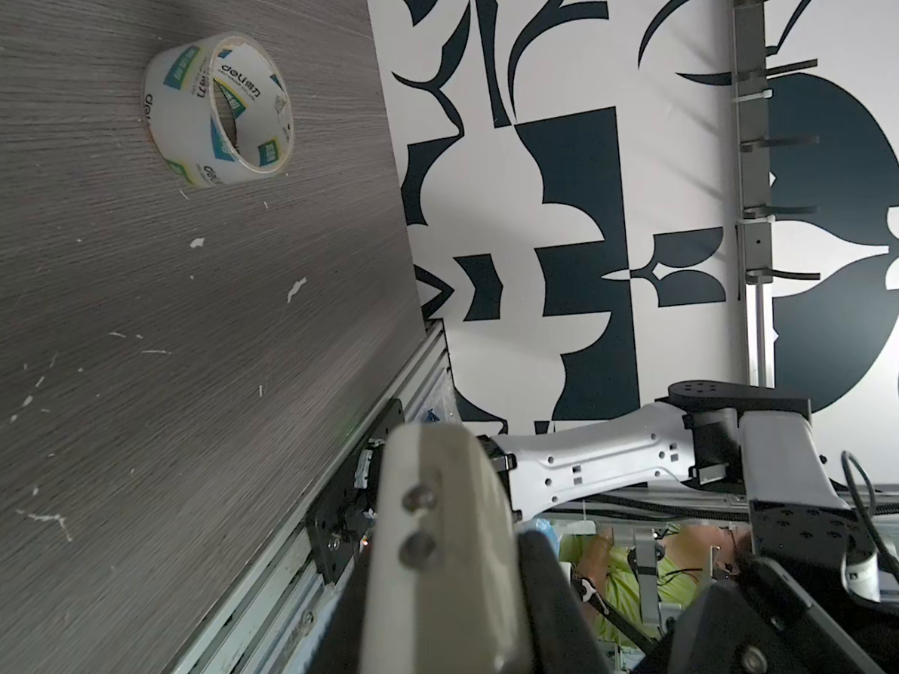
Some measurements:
**If you faced the camera, which of your ears, left or right, would be farther from the tape roll?**
Left

**Is it true that the tape roll is anywhere but the right half of the image?**
Yes

